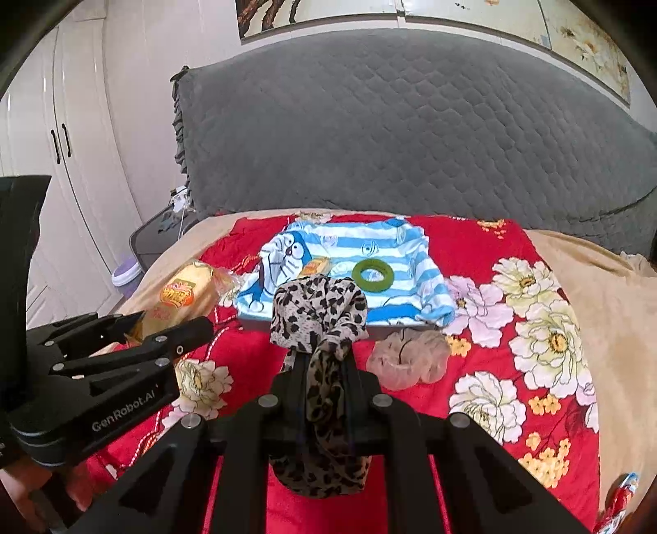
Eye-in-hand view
The range from the camera to the spot at pixel <404, 155> is 23.8 inches.
Between the spot at pixel <404, 155> and the spot at pixel <179, 138>, the distance is 31.1 inches.
The depth at the spot at pixel <376, 242> is 19.9 inches.
The depth of the spot at pixel <267, 377> is 13.0 inches.
The depth at the spot at pixel <179, 138> is 27.5 inches.
Of the pair the spot at pixel <127, 201> and the spot at pixel <430, 222>, the one farther out is the spot at pixel <127, 201>.
